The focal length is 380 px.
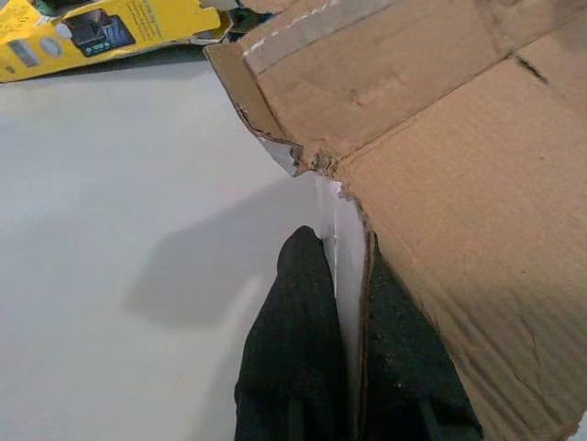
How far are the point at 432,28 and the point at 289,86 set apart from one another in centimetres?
6.9

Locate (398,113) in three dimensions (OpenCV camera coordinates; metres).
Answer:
(0.039, -0.041, 0.140)

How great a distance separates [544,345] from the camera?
3.90 inches

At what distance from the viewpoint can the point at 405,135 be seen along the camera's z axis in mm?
139

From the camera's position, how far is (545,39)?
154 millimetres

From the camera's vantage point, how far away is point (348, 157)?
129 mm

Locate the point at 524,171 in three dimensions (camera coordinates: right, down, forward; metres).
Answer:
(0.080, -0.018, 0.129)

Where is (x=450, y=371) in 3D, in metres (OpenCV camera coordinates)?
(0.026, 0.024, 0.061)

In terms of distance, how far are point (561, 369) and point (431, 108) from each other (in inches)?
3.78

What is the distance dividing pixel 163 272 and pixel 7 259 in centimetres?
7.3

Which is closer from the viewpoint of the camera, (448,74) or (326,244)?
(326,244)

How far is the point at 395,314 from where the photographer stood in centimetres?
6.6

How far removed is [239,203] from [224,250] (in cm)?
2.6

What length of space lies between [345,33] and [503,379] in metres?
0.117

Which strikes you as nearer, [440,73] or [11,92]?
[440,73]

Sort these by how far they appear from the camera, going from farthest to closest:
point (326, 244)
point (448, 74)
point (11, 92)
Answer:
point (11, 92)
point (448, 74)
point (326, 244)

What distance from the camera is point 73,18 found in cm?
25.0

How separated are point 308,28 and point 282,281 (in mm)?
91

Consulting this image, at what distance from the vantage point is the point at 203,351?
0.124m

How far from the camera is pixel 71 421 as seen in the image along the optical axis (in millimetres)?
113

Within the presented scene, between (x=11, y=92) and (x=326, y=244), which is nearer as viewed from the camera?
(x=326, y=244)

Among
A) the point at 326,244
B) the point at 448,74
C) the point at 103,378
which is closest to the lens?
the point at 326,244

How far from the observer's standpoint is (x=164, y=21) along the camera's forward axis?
0.249m
